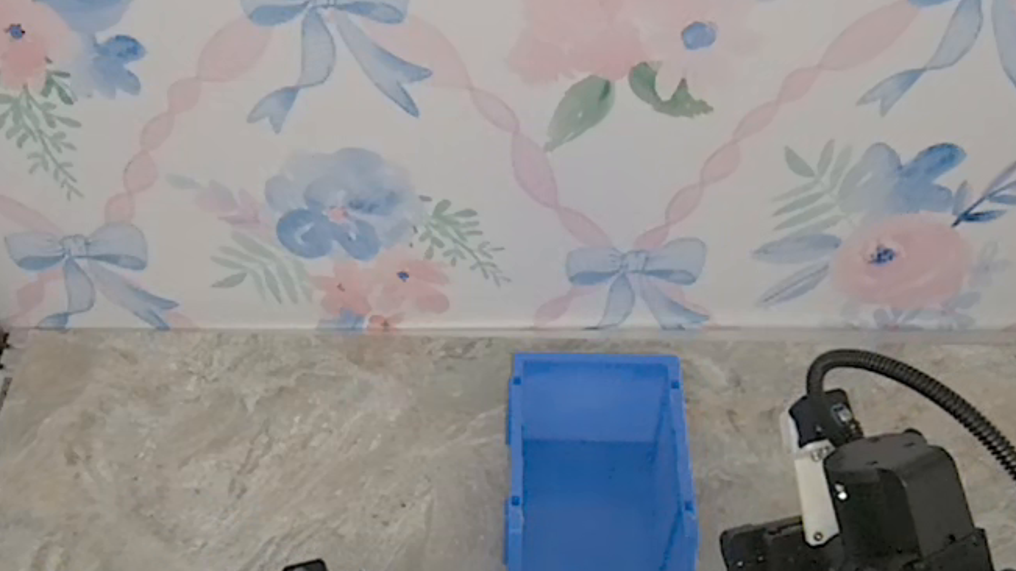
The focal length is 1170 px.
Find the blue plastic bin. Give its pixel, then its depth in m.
(578, 426), 1.112 m
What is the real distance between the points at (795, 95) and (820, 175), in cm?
10.0
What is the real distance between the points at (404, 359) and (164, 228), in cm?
27.1
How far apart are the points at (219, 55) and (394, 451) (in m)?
0.392
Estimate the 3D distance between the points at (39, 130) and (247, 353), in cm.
29.0
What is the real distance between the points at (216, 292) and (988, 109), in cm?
76.7
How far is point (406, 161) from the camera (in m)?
1.099
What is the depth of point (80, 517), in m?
1.084
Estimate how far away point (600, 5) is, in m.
0.979
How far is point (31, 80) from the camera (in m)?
1.030
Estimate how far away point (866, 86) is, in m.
1.038
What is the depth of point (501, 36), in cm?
100.4
